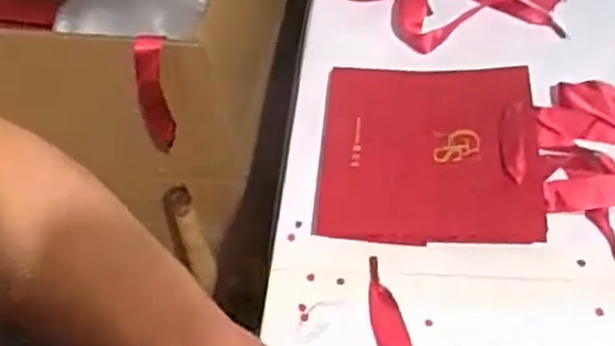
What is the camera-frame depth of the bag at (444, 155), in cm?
49.5
